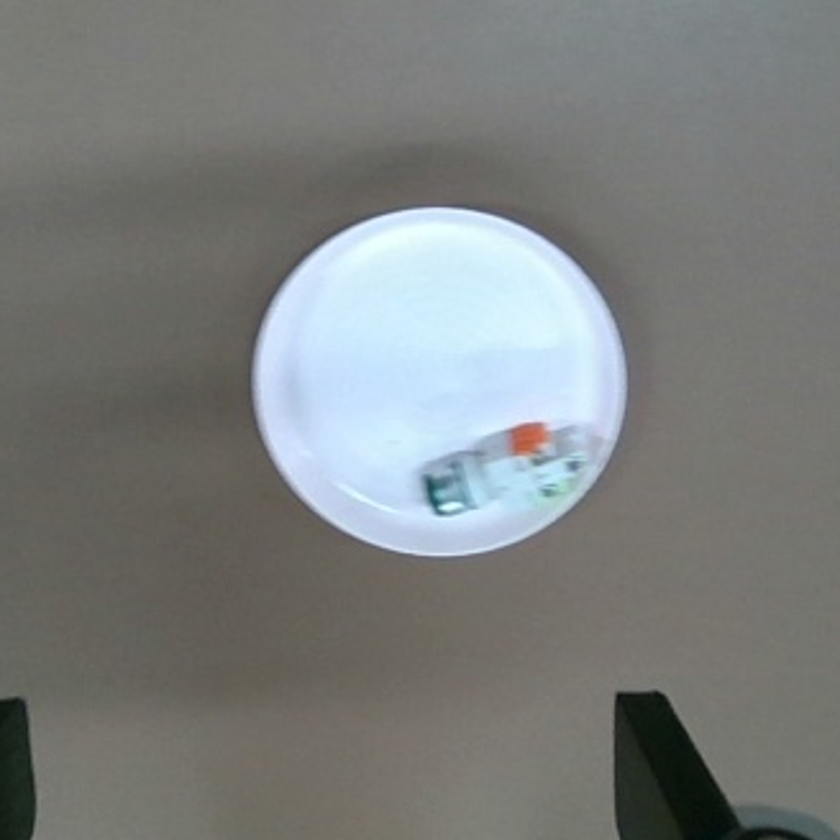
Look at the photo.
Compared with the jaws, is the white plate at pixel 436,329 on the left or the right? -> right
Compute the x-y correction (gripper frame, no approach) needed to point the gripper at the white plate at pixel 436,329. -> 3.9cm to the right, 3.2cm up
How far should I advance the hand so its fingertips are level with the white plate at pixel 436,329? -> 34.6cm
